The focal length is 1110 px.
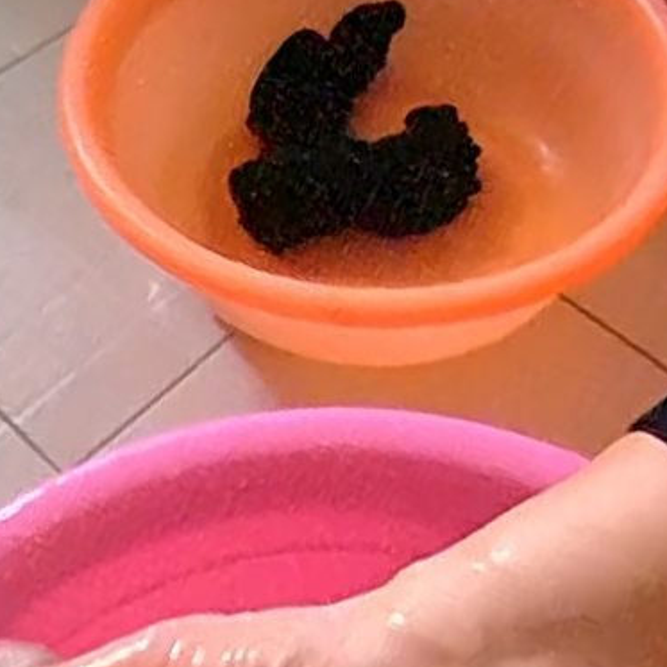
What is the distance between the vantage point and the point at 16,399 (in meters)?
0.679

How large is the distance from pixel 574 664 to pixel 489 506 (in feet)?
0.637

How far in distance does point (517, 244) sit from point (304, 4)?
0.755ft

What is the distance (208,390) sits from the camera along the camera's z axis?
0.676 metres

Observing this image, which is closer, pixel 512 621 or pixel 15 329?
pixel 512 621

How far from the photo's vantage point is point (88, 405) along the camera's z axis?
26.60 inches

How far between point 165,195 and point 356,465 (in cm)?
30.7

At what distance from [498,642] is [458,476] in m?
0.188

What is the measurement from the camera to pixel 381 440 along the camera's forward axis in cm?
47.5

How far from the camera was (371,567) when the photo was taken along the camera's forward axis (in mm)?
519

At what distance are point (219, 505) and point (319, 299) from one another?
12.2 centimetres

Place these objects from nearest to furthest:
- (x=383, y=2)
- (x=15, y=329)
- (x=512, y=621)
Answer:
(x=512, y=621) < (x=15, y=329) < (x=383, y=2)

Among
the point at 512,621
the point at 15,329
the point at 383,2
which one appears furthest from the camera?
the point at 383,2

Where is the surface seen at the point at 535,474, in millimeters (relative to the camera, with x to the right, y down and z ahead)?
(85, 58, 474)

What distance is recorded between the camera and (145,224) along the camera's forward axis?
0.578 metres

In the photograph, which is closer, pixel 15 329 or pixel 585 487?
pixel 585 487

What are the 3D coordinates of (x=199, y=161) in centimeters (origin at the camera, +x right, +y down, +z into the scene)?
(-8.8, -11.4, 72.4)

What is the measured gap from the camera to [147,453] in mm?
463

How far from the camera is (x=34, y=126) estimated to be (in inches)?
29.65

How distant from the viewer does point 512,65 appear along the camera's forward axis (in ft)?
2.519

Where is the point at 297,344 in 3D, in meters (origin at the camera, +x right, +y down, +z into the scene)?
(-0.022, 0.005, 0.671)

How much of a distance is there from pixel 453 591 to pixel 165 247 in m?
0.323
